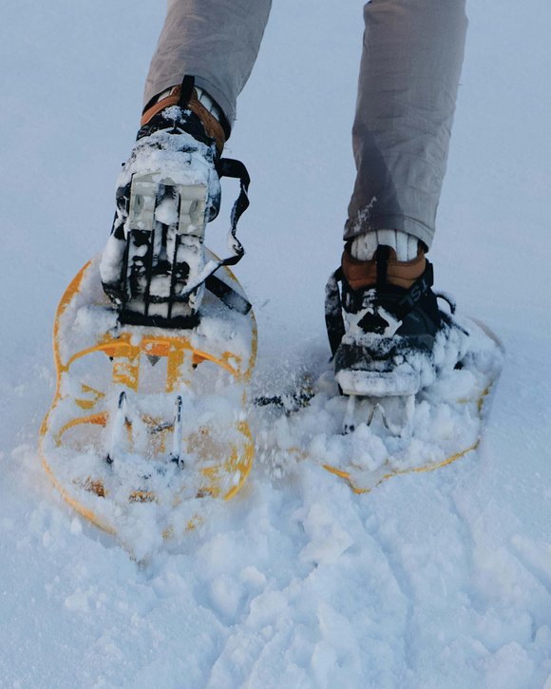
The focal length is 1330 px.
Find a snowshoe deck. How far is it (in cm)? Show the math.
Location: (148, 409)
Opposite edges: (135, 526), (213, 257)
Size in the image = sqrt((213 - 135)**2 + (526 - 257)**2) = 280 px
True size ~ 29.2 cm
Depth = focal length * true size / size in the image = 1330 * 29.2 / 280 = 138.7 cm
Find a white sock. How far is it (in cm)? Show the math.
Location: (387, 239)
Opposite edges: (351, 246), (418, 243)
Size in the image = sqrt((418 - 351)**2 + (246 - 243)**2) = 67 px
True size ~ 7.4 cm
Depth = focal length * true size / size in the image = 1330 * 7.4 / 67 = 146.9 cm
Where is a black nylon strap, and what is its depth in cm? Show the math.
Location: (235, 217)
Opposite edges: (189, 293), (241, 162)
Size in the image = sqrt((241 - 189)**2 + (293 - 162)**2) = 141 px
True size ~ 15.2 cm
Depth = focal length * true size / size in the image = 1330 * 15.2 / 141 = 143.4 cm
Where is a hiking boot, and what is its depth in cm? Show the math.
Location: (164, 211)
Opposite edges: (145, 323), (189, 78)
Size in the image = sqrt((189 - 145)**2 + (323 - 78)**2) = 249 px
True size ~ 25.5 cm
Depth = focal length * true size / size in the image = 1330 * 25.5 / 249 = 136.2 cm
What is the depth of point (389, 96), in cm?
147.4
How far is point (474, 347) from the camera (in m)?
1.603
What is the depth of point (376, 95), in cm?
148.6
